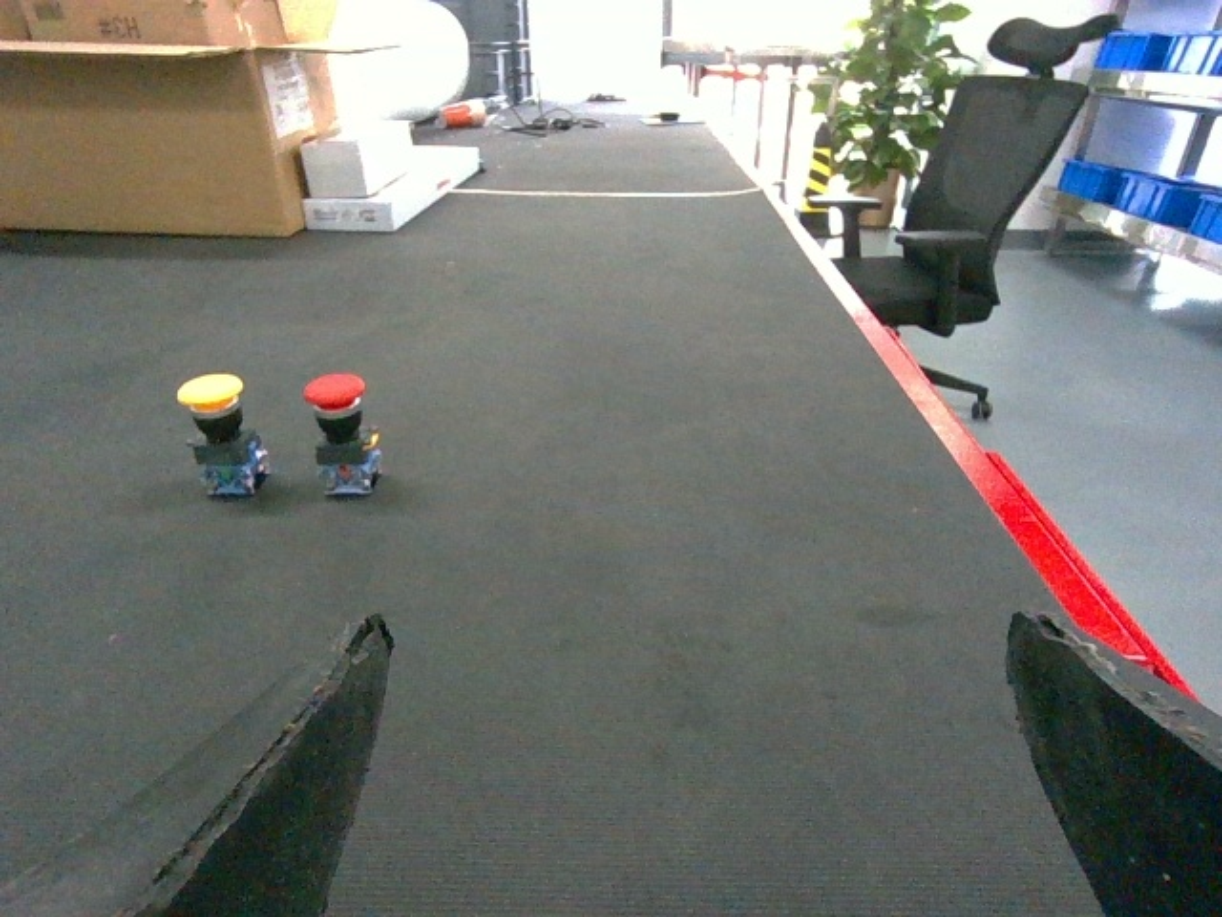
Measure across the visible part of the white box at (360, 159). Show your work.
Actual size ≈ 10.3 cm
Edge pixels: (353, 128), (368, 195)
Size in the image = sqrt((368 - 353)^2 + (195 - 128)^2) = 69 px
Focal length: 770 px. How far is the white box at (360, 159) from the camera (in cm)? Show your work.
Distance = focal length * actual size / size in the image = 770 * 10.3 / 69 = 114.9 cm
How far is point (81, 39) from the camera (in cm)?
102.1
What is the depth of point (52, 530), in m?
0.49
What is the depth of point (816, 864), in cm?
30.6
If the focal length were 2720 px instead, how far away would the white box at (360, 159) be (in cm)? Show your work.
Distance = focal length * actual size / size in the image = 2720 * 10.3 / 69 = 406.0 cm
